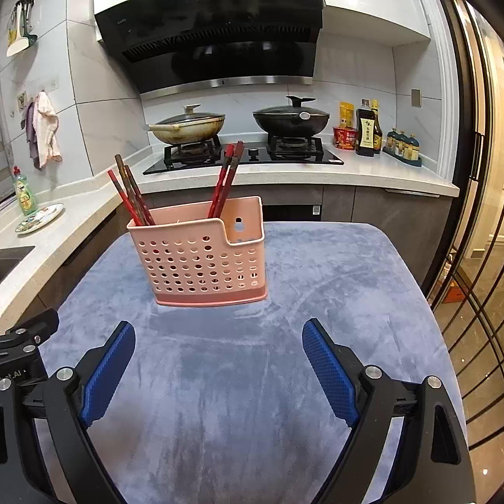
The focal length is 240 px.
the pink perforated utensil basket how wide
(Unit: mm)
177

How far off is the plush blue-grey cloth from whoever took this picture? (Unit: mm)
234

The pink perforated utensil basket located at 197,259 is how far from the plush blue-grey cloth located at 218,412? (Unit: mm)
199

I want to know how far the pink perforated utensil basket is from the camera. (Unit: mm)
328

